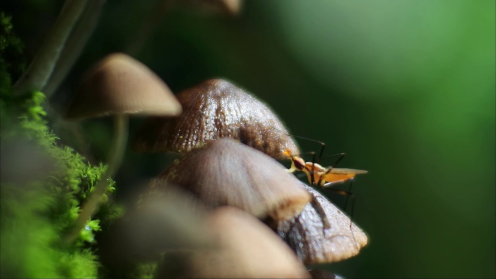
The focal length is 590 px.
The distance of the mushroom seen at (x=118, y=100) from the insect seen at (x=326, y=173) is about 3.5 centimetres.
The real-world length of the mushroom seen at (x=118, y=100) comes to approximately 2.0 centimetres.
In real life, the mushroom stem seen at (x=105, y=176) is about 1.6 centimetres long.
